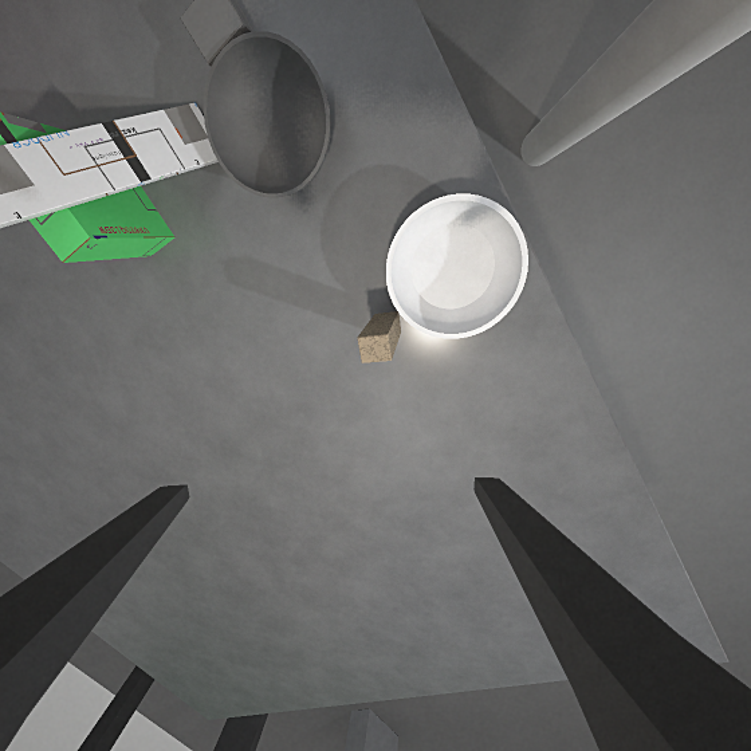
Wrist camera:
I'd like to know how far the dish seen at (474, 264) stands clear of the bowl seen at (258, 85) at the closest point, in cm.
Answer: 8.2
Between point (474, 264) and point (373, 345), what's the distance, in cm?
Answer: 12.9
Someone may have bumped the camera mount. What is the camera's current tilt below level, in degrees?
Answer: 64
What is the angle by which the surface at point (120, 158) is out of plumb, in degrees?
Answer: 46
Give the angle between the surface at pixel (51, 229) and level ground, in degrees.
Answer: 0
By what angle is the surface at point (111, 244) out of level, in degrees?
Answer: 90
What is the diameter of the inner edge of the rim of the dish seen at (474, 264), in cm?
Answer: 10.8
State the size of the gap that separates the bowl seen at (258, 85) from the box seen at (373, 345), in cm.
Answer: 12.5
